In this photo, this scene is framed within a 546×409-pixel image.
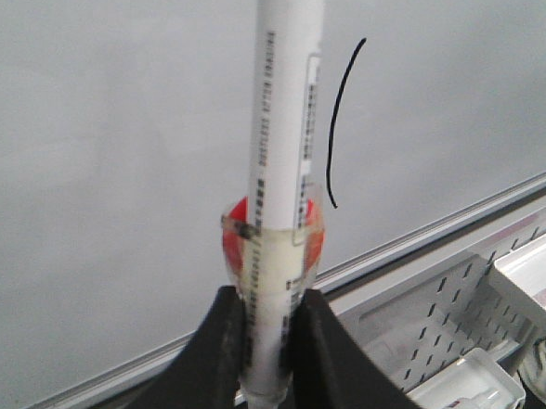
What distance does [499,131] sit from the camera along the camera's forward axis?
35.0cm

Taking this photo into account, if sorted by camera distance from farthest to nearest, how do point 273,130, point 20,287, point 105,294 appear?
point 105,294
point 20,287
point 273,130

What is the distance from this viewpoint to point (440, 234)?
0.387 meters

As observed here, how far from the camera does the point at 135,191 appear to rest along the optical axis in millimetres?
204

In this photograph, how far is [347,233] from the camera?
31.7cm

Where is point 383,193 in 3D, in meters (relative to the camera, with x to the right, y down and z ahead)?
(0.075, -0.008, 0.313)

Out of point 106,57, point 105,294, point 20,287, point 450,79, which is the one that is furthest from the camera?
point 450,79

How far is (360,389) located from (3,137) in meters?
0.150

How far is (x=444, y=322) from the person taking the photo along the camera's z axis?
559mm

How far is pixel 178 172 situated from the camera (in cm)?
21.1

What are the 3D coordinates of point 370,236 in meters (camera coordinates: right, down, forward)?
(0.071, 0.023, 0.335)

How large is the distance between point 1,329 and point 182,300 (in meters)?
0.089

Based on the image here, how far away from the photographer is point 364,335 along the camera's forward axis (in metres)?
0.440

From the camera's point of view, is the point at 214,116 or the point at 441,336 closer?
the point at 214,116

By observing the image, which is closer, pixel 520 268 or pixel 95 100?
pixel 95 100

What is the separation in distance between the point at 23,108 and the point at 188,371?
0.126 metres

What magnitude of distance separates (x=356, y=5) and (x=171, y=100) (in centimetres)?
9.8

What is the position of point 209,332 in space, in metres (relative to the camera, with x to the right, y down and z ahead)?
(-0.012, 0.025, 0.090)

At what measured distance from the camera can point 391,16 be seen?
0.228m

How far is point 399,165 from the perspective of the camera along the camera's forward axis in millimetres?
305

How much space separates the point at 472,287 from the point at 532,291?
0.200ft

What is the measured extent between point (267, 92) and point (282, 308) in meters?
0.052
